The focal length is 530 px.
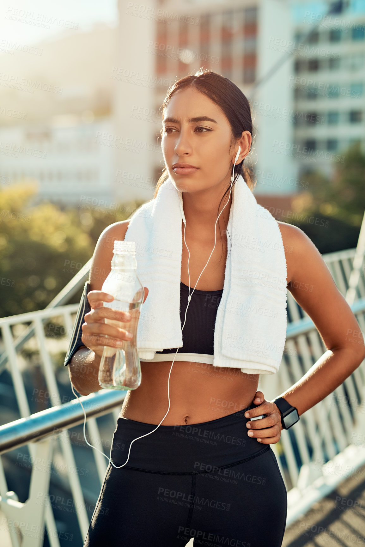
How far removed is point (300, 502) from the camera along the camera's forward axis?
3.13 meters

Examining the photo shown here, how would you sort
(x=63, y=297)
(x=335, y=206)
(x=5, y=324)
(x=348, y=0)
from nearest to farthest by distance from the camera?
(x=5, y=324)
(x=63, y=297)
(x=335, y=206)
(x=348, y=0)

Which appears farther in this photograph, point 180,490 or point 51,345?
point 51,345

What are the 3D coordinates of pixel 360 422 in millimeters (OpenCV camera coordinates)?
(1318, 1105, 3951)

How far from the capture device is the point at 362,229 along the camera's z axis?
4578 millimetres

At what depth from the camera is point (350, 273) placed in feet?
17.4

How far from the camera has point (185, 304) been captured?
1.57 meters

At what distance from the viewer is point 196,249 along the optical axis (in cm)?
170

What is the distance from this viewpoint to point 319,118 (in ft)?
196

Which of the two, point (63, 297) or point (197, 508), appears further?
point (63, 297)

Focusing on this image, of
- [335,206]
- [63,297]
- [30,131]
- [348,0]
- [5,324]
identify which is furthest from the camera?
[30,131]

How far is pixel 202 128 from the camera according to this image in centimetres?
157

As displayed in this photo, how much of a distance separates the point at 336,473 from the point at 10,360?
2.22 meters

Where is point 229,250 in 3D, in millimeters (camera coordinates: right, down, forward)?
(150, -74, 1690)

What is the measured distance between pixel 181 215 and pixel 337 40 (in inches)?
2592

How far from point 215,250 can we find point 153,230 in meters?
0.22

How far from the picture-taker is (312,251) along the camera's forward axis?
1.72 metres

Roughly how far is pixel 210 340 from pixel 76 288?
229 cm

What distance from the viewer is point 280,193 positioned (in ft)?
173

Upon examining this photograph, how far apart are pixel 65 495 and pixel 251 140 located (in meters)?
10.2

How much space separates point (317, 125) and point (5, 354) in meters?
61.5

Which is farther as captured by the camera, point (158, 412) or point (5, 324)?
point (5, 324)

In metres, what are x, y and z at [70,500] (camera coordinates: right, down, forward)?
(-2.17, 4.39, 10.33)
